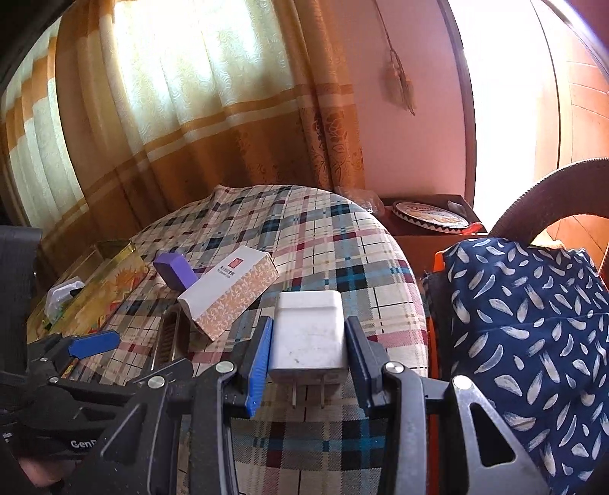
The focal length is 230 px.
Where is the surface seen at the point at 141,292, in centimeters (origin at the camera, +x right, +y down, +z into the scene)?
(-21.0, 3.8, 24.0)

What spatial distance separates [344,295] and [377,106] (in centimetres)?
71.5

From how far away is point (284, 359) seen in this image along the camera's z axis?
98 millimetres

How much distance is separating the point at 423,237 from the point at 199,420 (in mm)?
591

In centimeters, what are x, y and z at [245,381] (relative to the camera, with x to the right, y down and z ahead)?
(-2.1, 4.1, 7.1)

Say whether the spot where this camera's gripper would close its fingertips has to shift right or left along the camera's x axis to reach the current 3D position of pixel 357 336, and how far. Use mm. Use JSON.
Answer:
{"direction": "right", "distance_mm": 21}

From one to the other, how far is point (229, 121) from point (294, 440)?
672mm

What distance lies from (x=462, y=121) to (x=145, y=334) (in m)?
1.032

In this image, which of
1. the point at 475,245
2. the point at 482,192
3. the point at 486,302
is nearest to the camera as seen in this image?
the point at 486,302

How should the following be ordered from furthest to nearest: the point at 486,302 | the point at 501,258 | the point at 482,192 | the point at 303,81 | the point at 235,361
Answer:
the point at 482,192, the point at 303,81, the point at 501,258, the point at 486,302, the point at 235,361

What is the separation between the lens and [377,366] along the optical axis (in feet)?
0.254

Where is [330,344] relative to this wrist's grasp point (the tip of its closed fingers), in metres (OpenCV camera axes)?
(0.010, 0.001, -0.026)

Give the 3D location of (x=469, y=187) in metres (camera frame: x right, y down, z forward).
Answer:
(0.675, -0.313, 0.763)

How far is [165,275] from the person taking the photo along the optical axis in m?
0.208

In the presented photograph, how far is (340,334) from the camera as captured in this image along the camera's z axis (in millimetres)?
107

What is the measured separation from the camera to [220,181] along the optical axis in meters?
0.653

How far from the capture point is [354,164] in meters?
0.613

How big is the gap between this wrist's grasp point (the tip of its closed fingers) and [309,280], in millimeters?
53

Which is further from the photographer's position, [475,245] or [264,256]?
[475,245]

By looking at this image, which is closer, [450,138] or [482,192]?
[450,138]

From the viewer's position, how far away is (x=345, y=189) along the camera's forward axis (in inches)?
23.80

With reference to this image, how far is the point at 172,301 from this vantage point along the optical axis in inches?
8.22

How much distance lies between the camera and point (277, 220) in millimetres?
271

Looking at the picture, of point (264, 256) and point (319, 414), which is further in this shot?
point (264, 256)

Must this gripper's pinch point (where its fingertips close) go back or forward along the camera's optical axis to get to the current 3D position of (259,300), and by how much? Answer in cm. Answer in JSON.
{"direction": "forward", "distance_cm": 4.9}

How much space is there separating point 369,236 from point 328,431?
0.157 m

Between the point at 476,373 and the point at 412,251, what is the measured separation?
1.433 feet
